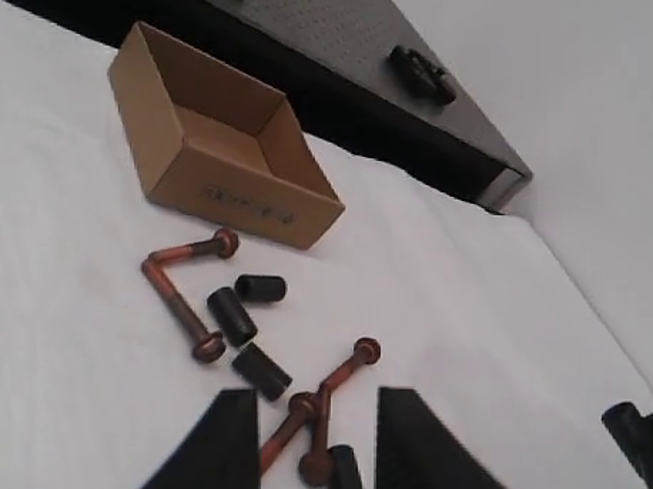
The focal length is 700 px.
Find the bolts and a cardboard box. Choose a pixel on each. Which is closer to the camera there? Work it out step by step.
Bolts: pixel (177, 302), depth: about 39.9 cm
Cardboard box: pixel (225, 197), depth: about 47.7 cm
Depths: 39.9 < 47.7
Closer: bolts
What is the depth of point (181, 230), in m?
0.47
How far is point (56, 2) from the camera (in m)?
0.60
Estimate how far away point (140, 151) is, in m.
0.48
